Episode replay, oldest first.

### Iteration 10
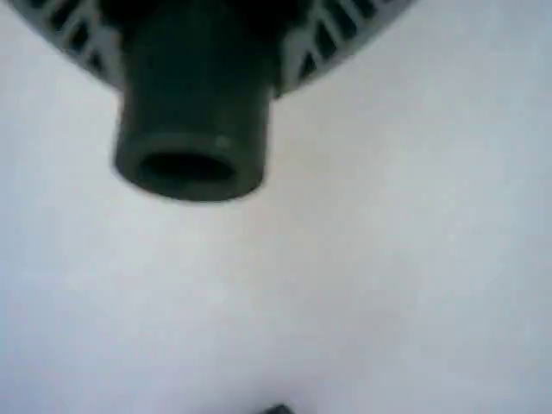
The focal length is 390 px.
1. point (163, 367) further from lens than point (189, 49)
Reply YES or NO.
YES.
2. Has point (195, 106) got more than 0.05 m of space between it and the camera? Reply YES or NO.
YES.
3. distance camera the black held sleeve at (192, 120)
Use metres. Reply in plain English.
I'd say 0.061 m.
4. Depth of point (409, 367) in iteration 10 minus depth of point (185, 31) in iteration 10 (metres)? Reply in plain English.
By about 0.135 m.
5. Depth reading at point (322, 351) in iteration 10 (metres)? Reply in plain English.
It's roughly 0.204 m from the lens.

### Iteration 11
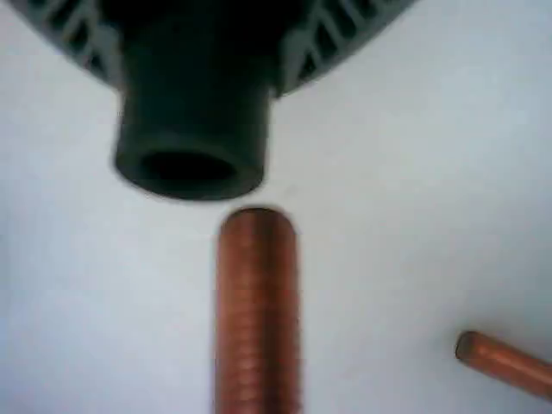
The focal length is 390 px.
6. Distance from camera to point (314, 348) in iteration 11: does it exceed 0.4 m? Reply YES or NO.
NO.
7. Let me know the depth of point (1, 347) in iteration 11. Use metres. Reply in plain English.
0.176 m, roughly.
